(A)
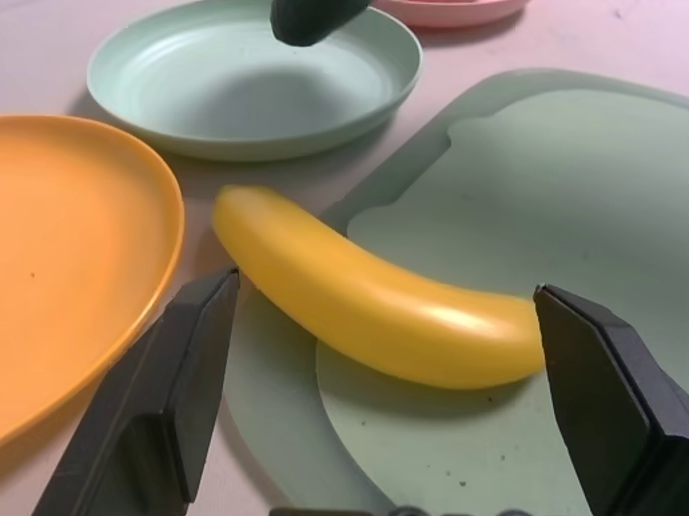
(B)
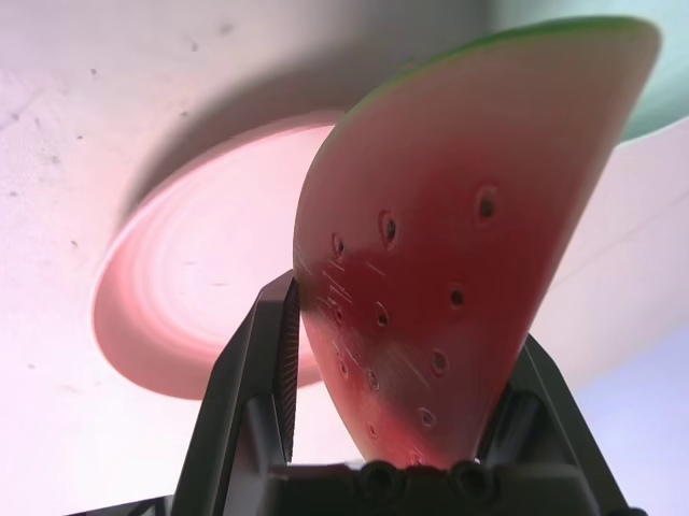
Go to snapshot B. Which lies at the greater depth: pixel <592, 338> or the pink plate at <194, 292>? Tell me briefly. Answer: The more distant is pixel <592, 338>.
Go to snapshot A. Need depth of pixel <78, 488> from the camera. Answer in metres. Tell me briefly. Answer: Maybe 0.063 metres.
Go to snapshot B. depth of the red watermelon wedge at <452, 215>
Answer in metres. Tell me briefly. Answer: It's roughly 0.070 metres from the lens.
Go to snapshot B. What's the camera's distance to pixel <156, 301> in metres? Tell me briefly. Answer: Estimated at 0.187 metres.
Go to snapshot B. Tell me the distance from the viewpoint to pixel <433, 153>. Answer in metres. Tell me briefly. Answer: Roughly 0.071 metres.
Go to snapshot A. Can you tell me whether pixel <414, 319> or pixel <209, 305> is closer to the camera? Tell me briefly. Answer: Pixel <209, 305> is nearer.
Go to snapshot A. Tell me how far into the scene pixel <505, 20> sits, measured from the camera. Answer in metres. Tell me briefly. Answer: Looks like 0.411 metres.
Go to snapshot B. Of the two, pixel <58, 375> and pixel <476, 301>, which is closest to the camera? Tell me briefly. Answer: Pixel <476, 301>, I think.
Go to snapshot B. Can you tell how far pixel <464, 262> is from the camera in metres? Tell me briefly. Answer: Depth: 0.071 metres.
